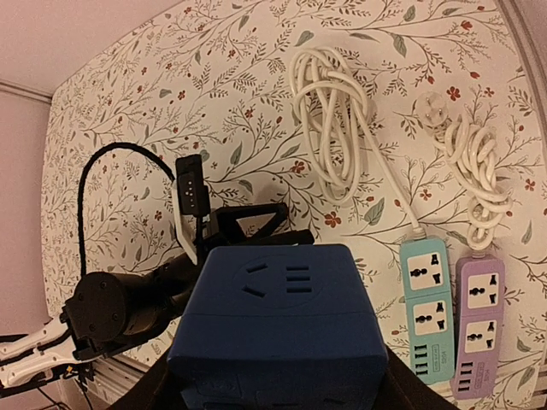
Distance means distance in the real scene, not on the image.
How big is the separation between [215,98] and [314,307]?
390mm

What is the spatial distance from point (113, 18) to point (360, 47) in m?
0.525

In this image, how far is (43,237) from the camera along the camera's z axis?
66.5cm

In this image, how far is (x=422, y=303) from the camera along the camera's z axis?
254 millimetres

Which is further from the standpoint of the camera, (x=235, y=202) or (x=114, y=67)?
(x=114, y=67)

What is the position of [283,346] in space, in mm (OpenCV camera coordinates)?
(2, 37, 69)

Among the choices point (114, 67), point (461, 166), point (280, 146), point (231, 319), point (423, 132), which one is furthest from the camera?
point (114, 67)

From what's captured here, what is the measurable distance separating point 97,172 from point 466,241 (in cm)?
64.9

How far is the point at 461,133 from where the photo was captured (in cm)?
23.5

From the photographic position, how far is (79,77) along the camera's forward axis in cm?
62.8

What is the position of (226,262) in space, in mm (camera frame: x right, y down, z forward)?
(-18, 22, 106)

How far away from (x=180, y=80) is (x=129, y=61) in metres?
0.197

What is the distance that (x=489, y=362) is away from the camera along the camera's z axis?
21.5 cm

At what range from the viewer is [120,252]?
0.486 m

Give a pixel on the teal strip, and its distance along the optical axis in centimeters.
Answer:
[429, 302], 25.1 centimeters

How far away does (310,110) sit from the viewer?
1.140 ft

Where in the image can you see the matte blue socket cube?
(278, 328)

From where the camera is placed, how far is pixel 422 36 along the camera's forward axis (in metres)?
0.289

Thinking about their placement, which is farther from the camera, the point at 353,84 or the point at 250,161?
the point at 250,161
